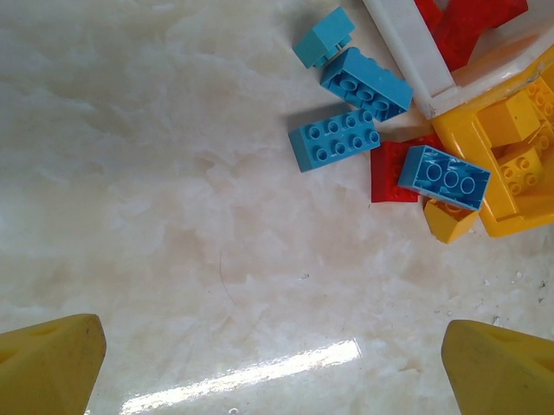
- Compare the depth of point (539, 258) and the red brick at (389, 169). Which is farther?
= point (539, 258)
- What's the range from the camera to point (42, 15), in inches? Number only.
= 7.9
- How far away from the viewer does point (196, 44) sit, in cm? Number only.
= 23.3
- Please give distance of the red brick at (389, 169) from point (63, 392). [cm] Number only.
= 24.7
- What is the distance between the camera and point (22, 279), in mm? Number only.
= 191
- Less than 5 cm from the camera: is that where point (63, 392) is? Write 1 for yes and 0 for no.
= 0
